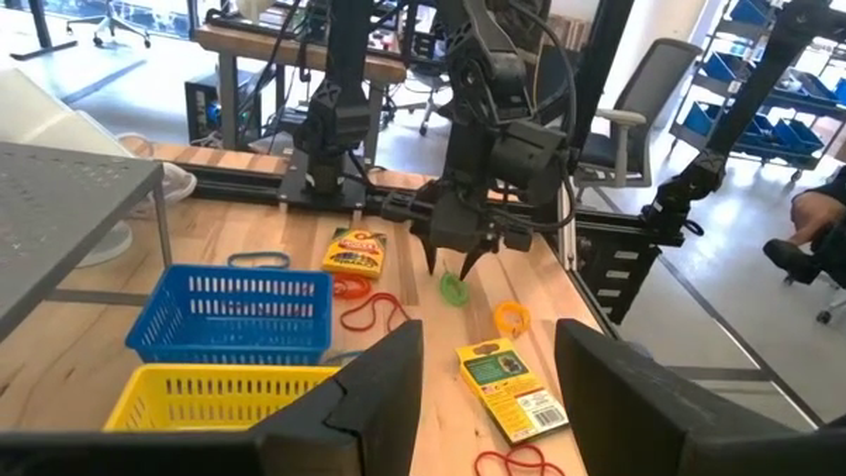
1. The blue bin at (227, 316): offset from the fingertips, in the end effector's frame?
0.240 m to the left, then 0.156 m down, then 0.313 m forward
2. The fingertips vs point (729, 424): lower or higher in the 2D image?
Higher
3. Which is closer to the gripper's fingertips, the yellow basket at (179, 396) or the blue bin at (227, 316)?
The yellow basket
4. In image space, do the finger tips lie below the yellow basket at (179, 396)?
No
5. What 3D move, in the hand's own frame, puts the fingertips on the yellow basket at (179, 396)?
0.218 m to the left, then 0.160 m down, then 0.188 m forward
